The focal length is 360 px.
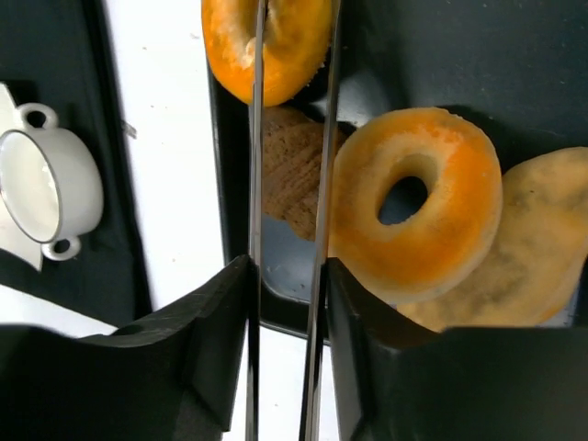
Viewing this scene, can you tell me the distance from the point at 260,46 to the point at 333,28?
4.5 cm

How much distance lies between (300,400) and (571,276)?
235 mm

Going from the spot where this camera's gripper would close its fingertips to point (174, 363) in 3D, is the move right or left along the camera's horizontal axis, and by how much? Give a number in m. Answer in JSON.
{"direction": "left", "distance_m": 0.016}

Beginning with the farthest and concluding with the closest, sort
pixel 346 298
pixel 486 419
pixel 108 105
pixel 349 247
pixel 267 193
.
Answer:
pixel 108 105, pixel 267 193, pixel 349 247, pixel 346 298, pixel 486 419

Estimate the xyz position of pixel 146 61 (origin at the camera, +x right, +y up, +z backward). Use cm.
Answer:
(-13.0, 13.1, -29.9)

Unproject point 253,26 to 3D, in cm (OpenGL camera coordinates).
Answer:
(-2.8, 10.9, -20.3)

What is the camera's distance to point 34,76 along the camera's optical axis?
360 mm

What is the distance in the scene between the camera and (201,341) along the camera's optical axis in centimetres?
7.8

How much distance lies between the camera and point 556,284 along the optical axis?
15.6 centimetres

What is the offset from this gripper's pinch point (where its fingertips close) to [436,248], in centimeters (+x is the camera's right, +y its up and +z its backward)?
(6.4, 0.6, -0.5)

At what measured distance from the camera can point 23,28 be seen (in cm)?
35.0

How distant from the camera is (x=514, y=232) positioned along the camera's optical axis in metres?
0.165

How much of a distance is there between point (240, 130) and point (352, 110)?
8.5 cm

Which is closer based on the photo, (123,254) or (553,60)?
(553,60)

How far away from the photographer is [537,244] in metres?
0.159

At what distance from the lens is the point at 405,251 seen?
15.8 centimetres

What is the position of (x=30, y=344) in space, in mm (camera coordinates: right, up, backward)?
(-26, -12, -35)

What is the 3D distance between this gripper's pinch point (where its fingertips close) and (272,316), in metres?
0.143

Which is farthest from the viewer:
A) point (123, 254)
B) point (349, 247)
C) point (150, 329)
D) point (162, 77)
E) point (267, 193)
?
point (123, 254)

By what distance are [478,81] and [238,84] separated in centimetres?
13.2

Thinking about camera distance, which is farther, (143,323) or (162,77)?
(162,77)

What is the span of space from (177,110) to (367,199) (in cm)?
20.0

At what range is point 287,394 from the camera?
1.034 ft

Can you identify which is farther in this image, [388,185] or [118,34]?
[118,34]

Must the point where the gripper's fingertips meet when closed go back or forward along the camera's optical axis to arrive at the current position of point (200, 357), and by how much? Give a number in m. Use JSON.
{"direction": "back", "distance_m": 0.072}

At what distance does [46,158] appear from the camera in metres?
0.305

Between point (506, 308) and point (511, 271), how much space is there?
0.018 meters
